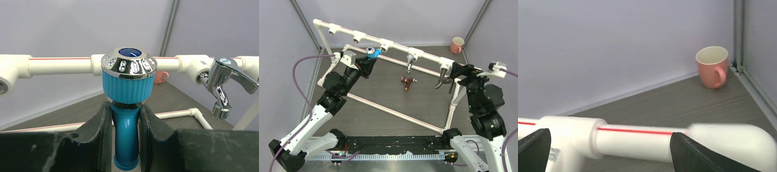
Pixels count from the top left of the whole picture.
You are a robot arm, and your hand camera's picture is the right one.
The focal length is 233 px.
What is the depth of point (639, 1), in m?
0.62
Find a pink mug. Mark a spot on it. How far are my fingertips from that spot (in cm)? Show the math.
Where the fingertips would meet: at (609, 138), depth ≈ 14.9 cm
Pink mug: at (712, 66), depth ≈ 61.4 cm
Forward = object depth - fingertip depth = 61.4 - 14.9 = 46.5 cm
Right of the fingertips ≈ 26.6 cm
Down from the fingertips ≈ -13.3 cm
Total distance = √(forward² + right² + down²) = √(46.5² + 26.6² + (-13.3)²) = 55.2 cm
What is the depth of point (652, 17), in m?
0.65
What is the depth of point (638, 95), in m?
0.78
